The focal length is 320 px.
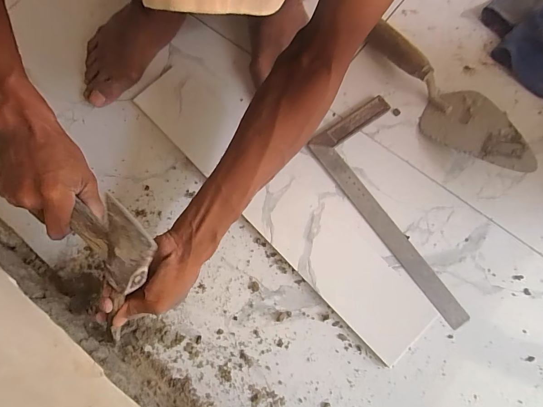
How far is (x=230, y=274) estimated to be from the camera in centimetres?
42.6

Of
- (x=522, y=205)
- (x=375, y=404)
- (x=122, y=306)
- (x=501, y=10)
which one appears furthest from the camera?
(x=501, y=10)

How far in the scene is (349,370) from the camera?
0.401 meters

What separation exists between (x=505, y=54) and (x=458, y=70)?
6.9 cm

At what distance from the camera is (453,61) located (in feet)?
1.646

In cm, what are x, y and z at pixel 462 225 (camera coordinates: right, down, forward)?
(25.2, 2.9, 44.2)

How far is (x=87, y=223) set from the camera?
0.317 meters

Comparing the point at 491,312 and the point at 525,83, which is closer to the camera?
the point at 491,312

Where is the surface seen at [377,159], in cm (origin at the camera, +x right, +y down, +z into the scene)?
(14.8, -6.1, 46.3)

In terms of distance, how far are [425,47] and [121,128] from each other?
477mm

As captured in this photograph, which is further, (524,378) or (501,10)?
(501,10)

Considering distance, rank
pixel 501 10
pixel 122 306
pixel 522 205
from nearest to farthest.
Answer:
pixel 122 306, pixel 522 205, pixel 501 10

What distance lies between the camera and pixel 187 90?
1.559 ft

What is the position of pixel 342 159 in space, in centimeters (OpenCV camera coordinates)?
(9.8, -6.2, 46.0)

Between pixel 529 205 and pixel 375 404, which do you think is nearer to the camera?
pixel 375 404

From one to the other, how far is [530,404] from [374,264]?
0.758 ft

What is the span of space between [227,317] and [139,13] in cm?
44.9

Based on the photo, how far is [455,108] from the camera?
1.521ft

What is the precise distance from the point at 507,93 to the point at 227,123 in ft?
1.344

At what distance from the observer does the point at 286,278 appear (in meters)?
0.426

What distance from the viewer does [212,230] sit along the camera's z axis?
35.1cm

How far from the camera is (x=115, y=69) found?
0.461 meters

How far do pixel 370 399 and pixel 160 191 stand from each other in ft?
1.234
